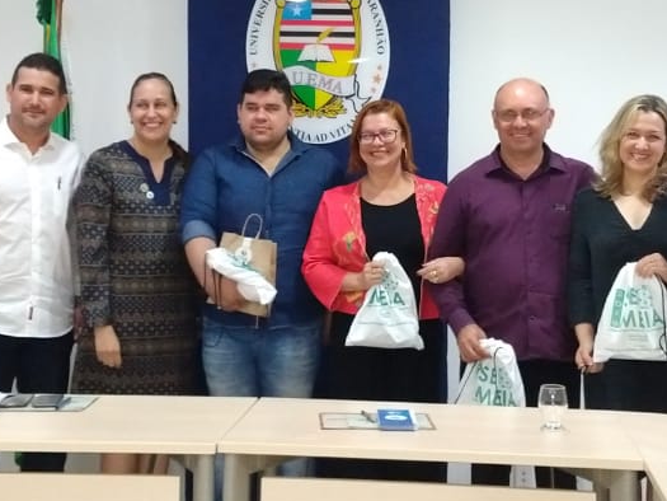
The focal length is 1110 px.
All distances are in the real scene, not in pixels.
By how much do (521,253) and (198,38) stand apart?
1.76 m

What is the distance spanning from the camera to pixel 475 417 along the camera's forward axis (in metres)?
2.83

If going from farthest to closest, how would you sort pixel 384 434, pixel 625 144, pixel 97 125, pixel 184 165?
1. pixel 97 125
2. pixel 184 165
3. pixel 625 144
4. pixel 384 434

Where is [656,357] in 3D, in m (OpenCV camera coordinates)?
(0.92, 0.31, 3.16)

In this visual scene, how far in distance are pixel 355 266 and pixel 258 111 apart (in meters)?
0.61

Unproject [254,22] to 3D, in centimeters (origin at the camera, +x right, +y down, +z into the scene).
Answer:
(-32, -92, 442)

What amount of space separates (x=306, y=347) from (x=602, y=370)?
981mm

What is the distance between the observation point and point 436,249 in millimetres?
3507

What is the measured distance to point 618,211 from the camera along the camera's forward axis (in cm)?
329

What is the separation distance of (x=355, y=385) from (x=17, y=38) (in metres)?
2.18

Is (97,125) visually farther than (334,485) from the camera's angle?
Yes

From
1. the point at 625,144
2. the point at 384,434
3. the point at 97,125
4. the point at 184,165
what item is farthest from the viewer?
the point at 97,125

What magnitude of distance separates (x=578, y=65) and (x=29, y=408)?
104 inches

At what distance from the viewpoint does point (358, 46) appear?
440 centimetres

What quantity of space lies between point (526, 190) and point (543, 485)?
96cm

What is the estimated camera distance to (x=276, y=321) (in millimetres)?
3674

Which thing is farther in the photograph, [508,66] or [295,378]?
[508,66]

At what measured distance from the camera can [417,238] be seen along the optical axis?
357cm

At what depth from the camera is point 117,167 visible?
3.77 metres

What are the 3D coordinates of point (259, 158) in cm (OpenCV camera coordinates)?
(-25, -31, 375)

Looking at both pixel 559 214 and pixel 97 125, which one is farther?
pixel 97 125

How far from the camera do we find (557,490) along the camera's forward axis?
2.55 m

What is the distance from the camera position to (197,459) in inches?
102
